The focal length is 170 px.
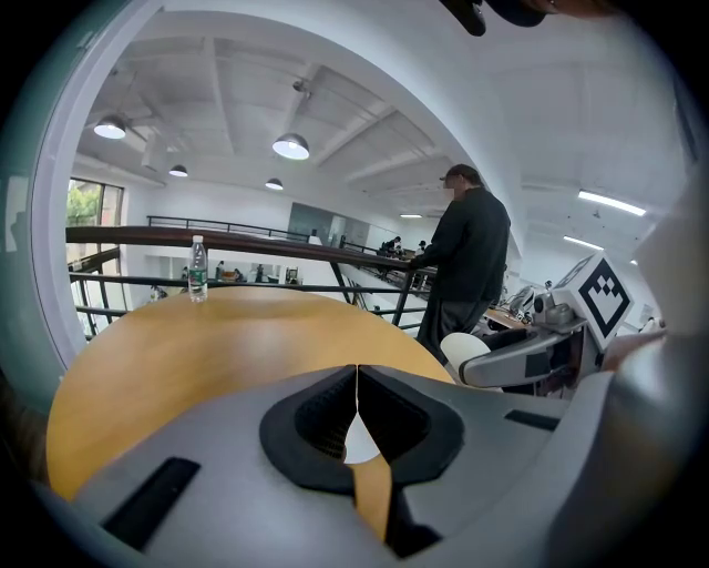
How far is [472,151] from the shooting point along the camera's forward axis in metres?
1.250

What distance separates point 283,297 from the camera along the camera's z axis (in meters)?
0.691

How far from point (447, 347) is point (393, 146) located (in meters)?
4.797

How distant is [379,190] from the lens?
19.812 ft

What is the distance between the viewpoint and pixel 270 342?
1.322 ft

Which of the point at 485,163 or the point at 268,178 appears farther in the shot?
the point at 268,178

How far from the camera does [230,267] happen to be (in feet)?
16.215

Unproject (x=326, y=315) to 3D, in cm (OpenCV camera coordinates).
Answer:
(-11.4, 13.0, 63.7)

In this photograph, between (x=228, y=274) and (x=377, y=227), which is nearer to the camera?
(x=228, y=274)

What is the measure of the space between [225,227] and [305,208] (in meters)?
2.933

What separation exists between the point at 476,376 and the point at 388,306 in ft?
15.091

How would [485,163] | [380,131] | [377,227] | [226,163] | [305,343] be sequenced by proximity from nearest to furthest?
1. [305,343]
2. [485,163]
3. [380,131]
4. [226,163]
5. [377,227]

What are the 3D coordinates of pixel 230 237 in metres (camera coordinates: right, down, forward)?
(-0.535, -0.190, 0.610)

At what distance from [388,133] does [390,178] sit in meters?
2.074

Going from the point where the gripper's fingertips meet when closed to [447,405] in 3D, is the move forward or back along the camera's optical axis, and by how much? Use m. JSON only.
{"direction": "back", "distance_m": 0.060}

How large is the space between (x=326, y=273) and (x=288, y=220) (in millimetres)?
2747

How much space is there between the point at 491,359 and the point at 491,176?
8.784ft

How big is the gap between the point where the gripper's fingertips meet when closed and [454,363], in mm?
99

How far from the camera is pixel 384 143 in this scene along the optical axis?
11.077ft

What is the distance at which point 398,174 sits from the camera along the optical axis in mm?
4616

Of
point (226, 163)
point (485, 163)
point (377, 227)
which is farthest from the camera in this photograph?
point (377, 227)

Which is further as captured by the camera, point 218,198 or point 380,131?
point 218,198

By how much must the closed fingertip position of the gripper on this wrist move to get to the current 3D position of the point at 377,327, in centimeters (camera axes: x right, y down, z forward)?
(7.7, 12.5, 52.5)

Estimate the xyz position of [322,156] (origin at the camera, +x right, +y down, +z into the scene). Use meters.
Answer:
(-1.038, -4.002, 4.560)

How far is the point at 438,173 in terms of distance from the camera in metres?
3.836

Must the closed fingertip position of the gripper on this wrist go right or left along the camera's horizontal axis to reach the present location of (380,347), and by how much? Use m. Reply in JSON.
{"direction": "right", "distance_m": 0.071}

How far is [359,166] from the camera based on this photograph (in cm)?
487.0
